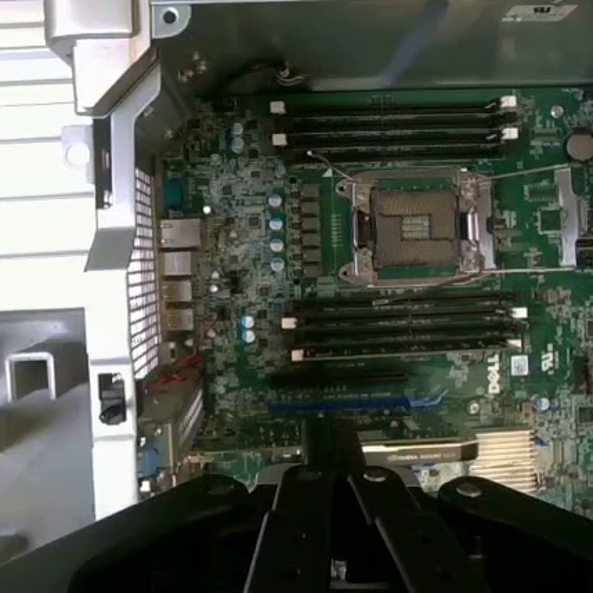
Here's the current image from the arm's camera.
is the CPU socket thinner than 5 cm across
Answer yes or no.

No.

I'd like to know the distance between the CPU socket at (419, 223) and the motherboard at (397, 261). Report lengths in cm. Round it.

About 3 cm.

